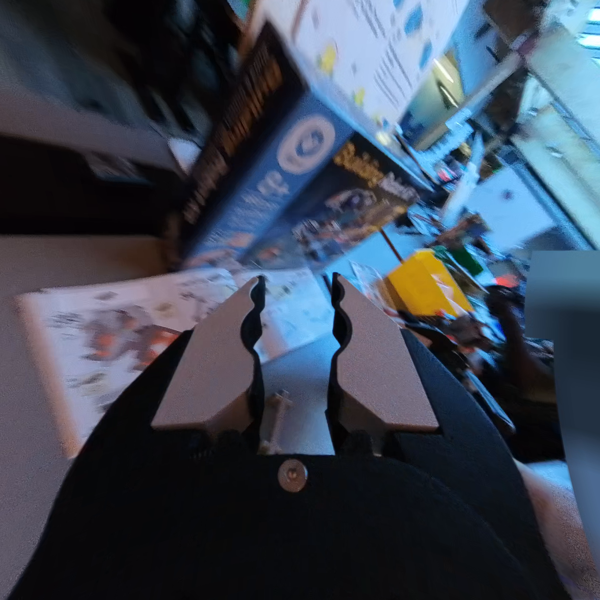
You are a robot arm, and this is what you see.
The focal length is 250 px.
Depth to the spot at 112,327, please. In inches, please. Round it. 9 inches
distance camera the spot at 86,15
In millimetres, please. 1516 millimetres
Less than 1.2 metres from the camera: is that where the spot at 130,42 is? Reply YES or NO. NO
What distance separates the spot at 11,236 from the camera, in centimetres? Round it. 20 centimetres
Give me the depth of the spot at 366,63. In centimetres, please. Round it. 29 centimetres
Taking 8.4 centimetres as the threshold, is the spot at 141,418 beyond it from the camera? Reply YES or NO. NO
